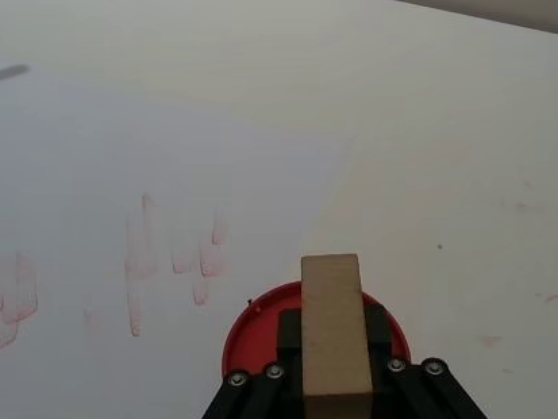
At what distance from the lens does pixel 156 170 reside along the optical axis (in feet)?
0.863

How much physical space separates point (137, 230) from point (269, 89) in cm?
11.9

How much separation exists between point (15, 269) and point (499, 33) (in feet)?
1.050

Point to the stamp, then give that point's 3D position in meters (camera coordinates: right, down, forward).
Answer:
(334, 326), at (0.016, 0.032, 0.149)

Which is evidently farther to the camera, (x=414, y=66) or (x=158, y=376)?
(x=414, y=66)

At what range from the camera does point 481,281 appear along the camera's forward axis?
215 mm

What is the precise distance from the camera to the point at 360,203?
246mm

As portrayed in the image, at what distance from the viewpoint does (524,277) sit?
216mm

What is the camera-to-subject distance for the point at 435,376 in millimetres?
139

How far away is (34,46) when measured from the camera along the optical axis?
13.51 inches

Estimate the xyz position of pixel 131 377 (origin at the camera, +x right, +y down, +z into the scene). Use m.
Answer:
(-0.051, 0.058, 0.191)

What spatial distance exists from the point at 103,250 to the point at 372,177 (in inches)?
4.98

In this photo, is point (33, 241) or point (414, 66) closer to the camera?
point (33, 241)

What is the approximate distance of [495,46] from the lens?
1.101ft

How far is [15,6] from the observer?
1.249 feet

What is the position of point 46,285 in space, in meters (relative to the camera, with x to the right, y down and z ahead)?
(-0.092, 0.030, 0.219)

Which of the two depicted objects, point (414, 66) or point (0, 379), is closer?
point (0, 379)
